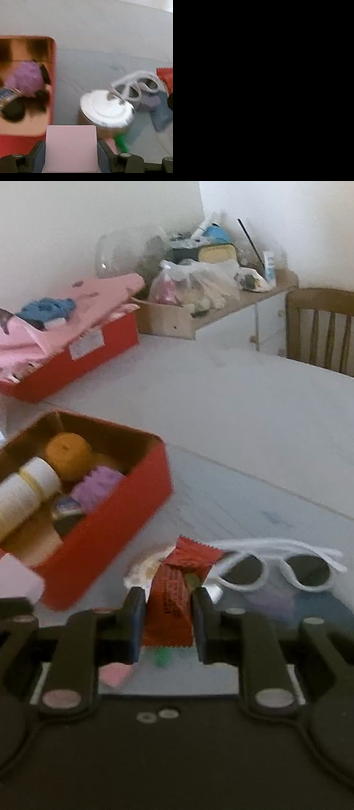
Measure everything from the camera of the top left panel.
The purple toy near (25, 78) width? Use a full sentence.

A gripper closing on the purple toy near (25, 78) needs an opening of about 1.9 inches.

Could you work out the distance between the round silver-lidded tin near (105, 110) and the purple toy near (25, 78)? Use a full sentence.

As the crow flies, the round silver-lidded tin near (105, 110) to the purple toy near (25, 78) is 4.5 inches.

